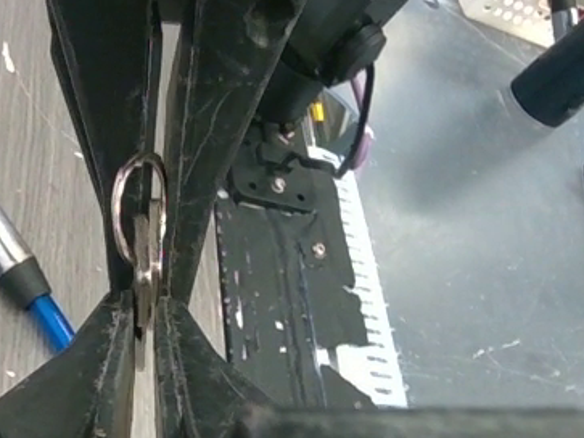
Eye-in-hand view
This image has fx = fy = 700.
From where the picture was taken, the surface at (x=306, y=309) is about 0.47 metres away.
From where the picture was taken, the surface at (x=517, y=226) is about 0.66 metres away.
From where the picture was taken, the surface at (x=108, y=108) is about 0.13 metres away.
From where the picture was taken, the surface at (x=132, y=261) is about 0.14 metres away.
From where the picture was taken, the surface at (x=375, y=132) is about 0.63 metres away.
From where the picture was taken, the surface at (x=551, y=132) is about 0.80 metres away.
